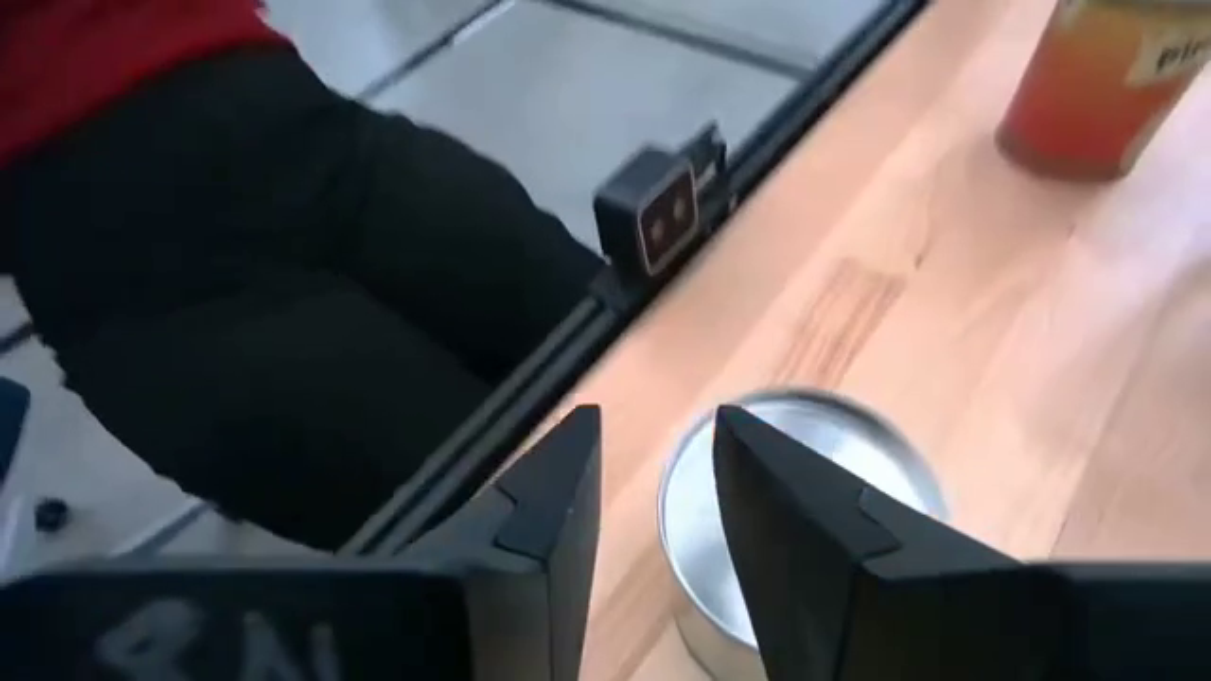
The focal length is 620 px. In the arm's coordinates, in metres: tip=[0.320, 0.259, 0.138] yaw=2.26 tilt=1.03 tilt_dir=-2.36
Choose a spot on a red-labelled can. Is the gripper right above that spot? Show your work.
Red-labelled can: pixel (1124, 48)
Where the gripper would land: (681, 549)
Offset right in the picture: about 0.201 m
Offset up in the picture: about 0.208 m
Picture right, in the arm's axes = (cos(yaw), sin(yaw)) = (cos(2.26), sin(2.26)) = (-0.636, 0.772)
Picture up, in the arm's axes = (-sin(yaw), cos(yaw)) = (-0.772, -0.636)
Move = offset right * picture right + offset up * picture up = 0.201 * (-0.636, 0.772) + 0.208 * (-0.772, -0.636) = (-0.288, 0.023) m
Goal = tip + move = (0.320, 0.259) + (-0.288, 0.023) = (0.032, 0.282) m
Distance to move = sqrt((-0.288)^2 + 0.023^2) = 0.289 m
Lined up (within 0.02 m)? 0.289 >= 0.02, so no
